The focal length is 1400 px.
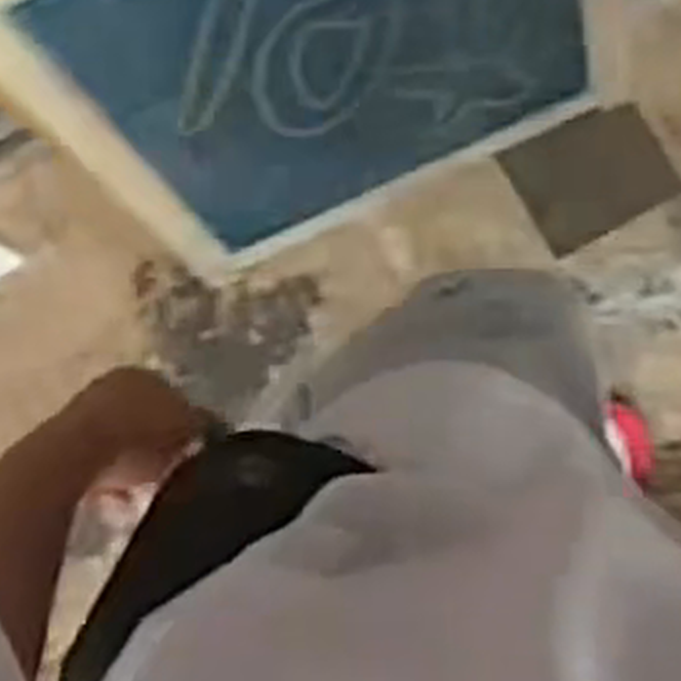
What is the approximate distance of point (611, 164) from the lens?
1.444m

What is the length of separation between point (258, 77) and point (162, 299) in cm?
43.1

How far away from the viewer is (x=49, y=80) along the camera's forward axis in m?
1.012

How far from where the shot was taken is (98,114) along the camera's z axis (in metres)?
1.077

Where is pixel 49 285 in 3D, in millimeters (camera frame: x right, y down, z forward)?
(-320, -59, 1530)

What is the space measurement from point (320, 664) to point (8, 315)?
4.082 feet

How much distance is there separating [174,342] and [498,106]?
0.433m

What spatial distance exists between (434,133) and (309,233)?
166 millimetres

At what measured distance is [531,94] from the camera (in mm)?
1338

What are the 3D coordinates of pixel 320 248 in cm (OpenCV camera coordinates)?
(-2.0, -9.5, 145.3)

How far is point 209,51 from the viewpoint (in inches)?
42.19

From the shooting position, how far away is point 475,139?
56.06 inches

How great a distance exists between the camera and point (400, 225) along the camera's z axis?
4.794 ft

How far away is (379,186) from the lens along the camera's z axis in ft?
4.697

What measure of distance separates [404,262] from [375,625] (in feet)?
3.582

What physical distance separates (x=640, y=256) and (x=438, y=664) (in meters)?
1.147

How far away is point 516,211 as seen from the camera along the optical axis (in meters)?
1.465

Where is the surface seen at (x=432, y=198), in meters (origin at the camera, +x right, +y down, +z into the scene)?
(0.094, -0.147, 1.452)
